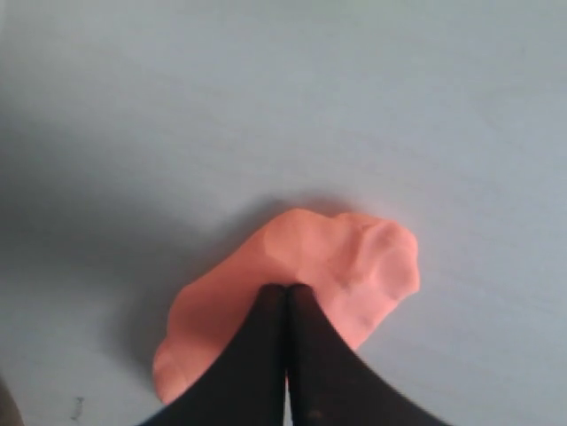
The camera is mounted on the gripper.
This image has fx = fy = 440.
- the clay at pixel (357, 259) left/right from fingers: 2 centimetres right
